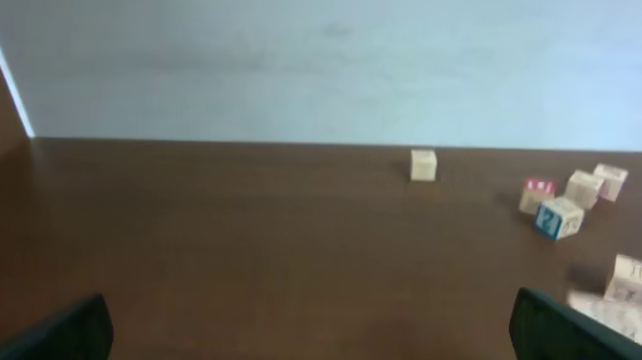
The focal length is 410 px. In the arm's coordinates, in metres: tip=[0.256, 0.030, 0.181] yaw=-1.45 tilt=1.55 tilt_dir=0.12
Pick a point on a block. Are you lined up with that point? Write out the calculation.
Block: at (559, 215)
Going straight down, the gripper lands: below the image
Offset right in the image ≈ 0.246 m
Offset up in the image ≈ 0.276 m
Image right, in the arm's axes = (cos(yaw), sin(yaw)) = (cos(-1.45), sin(-1.45)) = (0.121, -0.993)
Image up, in the arm's axes = (-sin(yaw), cos(yaw)) = (0.993, 0.121)
Move = offset right × image right + offset up × image up = 0.246 × (0.121, -0.993) + 0.276 × (0.993, 0.121) = (0.304, -0.211) m
Goal = tip + move = (0.256, 0.030) + (0.304, -0.211) = (0.560, -0.181) m
Length of the move = √(0.304² + (-0.211)²) = 0.370 m
Lined up (within 0.02 m)? 0.370 ≥ 0.02, so no
